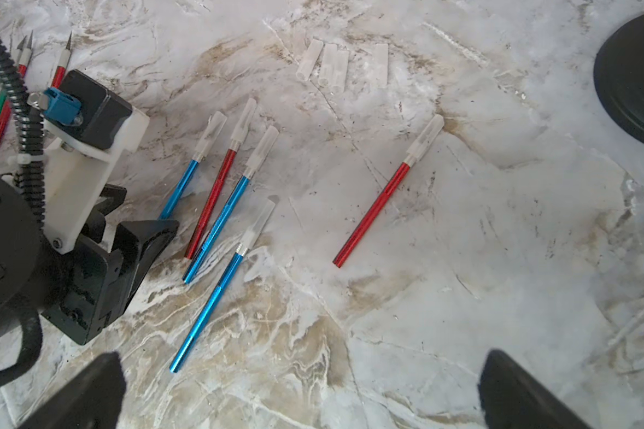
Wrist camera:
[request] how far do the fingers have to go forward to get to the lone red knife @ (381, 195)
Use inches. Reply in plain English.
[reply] The remaining forward travel before the fingers are even with the lone red knife @ (381, 195) is 7.4 in.
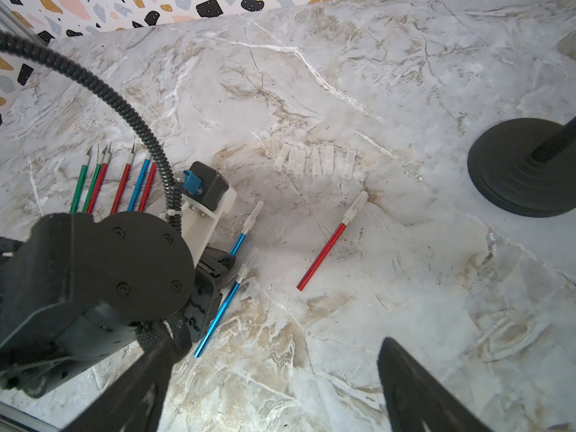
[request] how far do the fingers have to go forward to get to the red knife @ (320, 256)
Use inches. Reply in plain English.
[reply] The remaining forward travel before the fingers are even with the red knife @ (320, 256) is 7.2 in.
